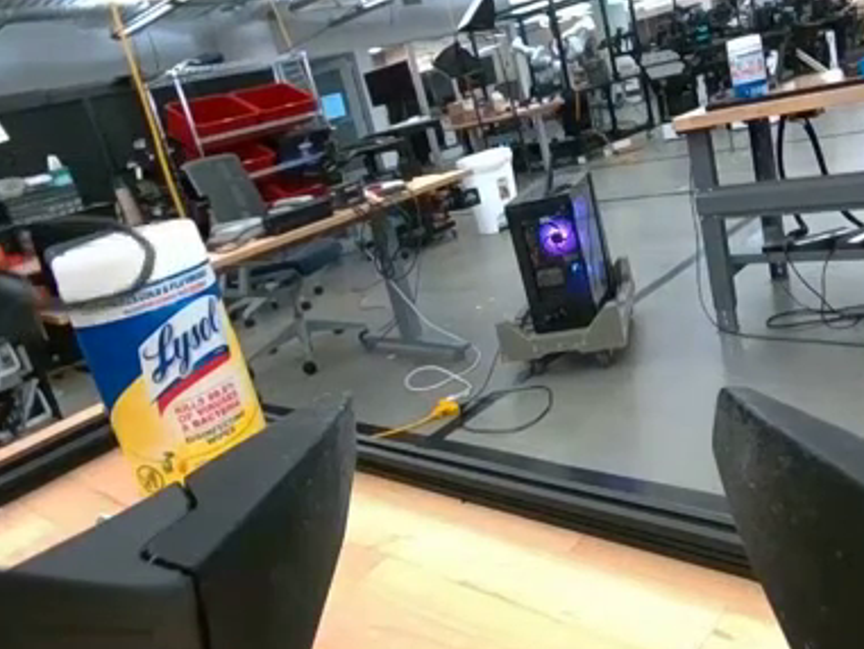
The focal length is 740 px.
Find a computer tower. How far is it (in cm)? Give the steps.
Location: (556, 228)
Endpoints: (548, 196), (579, 328)
Apparent size = sqrt((579 - 548)**2 + (328 - 196)**2) = 136 px
True size ~ 47.9 cm
Distance = focal length * true size / apparent size = 740 * 47.9 / 136 = 260.6 cm
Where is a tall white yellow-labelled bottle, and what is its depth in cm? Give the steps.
Location: (157, 336)
Endpoints: (94, 376), (229, 324)
Apparent size = sqrt((229 - 94)**2 + (376 - 324)**2) = 145 px
True size ~ 9.8 cm
Distance = focal length * true size / apparent size = 740 * 9.8 / 145 = 50.0 cm
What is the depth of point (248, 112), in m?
4.739
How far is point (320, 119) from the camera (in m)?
4.837
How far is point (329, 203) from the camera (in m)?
2.654
